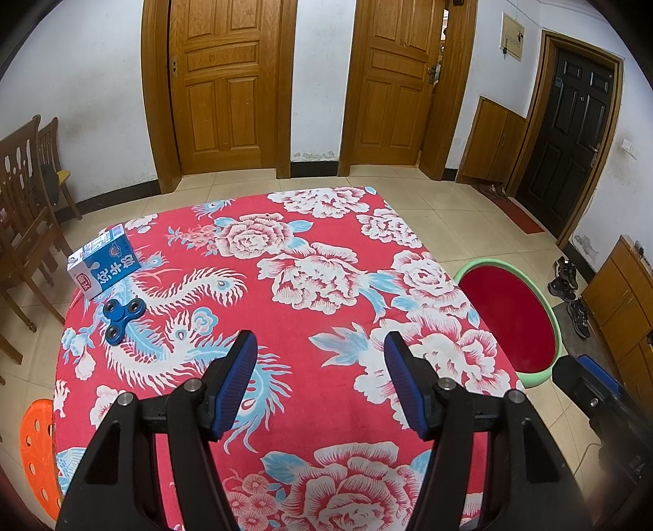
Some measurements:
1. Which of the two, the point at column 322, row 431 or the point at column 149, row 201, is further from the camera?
The point at column 149, row 201.
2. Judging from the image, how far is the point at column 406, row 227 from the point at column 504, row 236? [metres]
Approx. 1.61 m.
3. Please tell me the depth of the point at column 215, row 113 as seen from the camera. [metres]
Approx. 1.45 m.
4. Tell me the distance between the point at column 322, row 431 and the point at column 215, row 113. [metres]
Approx. 1.97 m.
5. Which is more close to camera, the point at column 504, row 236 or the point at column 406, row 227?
The point at column 406, row 227.
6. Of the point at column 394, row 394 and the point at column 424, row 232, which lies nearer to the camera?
The point at column 394, row 394.
